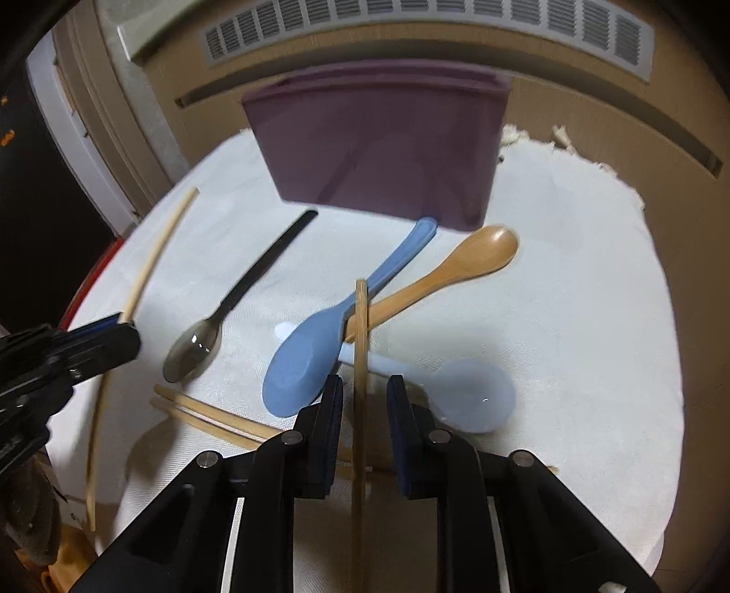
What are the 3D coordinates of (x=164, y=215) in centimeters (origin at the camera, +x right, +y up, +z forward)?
(-25.1, 11.9, 27.5)

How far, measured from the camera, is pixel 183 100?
1.139 feet

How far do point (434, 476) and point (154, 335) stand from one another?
8.37 inches

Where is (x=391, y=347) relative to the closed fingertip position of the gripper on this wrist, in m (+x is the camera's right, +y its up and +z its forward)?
(0.014, 0.017, 0.016)

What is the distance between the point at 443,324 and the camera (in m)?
0.148

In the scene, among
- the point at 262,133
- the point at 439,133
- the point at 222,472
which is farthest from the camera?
the point at 262,133

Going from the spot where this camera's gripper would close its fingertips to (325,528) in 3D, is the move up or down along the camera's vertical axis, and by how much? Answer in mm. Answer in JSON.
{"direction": "down", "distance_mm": 64}

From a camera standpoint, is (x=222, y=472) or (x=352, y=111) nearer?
(x=222, y=472)

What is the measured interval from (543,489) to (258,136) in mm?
256

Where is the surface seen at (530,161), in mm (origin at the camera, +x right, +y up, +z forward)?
(173, 152, 223)

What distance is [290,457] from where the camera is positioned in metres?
0.071

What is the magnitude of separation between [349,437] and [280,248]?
0.453ft

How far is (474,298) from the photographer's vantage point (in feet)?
0.505

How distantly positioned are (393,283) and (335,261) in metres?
0.043

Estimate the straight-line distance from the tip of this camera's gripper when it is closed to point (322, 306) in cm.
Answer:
5.8

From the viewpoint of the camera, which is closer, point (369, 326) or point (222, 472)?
point (222, 472)

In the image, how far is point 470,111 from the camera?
111mm

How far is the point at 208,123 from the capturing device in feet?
1.249

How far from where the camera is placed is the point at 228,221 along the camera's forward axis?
0.232 m

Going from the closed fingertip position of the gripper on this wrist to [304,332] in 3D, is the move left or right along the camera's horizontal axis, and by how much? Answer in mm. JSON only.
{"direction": "left", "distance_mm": 31}

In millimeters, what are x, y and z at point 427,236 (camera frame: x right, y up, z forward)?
(43, 49, 180)

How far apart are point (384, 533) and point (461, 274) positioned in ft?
0.471

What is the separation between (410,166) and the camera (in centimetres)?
15.7

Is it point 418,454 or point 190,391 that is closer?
point 418,454

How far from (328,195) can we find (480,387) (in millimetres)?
173

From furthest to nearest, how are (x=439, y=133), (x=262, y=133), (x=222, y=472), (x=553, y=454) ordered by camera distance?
1. (x=262, y=133)
2. (x=439, y=133)
3. (x=553, y=454)
4. (x=222, y=472)

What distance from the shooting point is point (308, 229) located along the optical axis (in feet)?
0.673
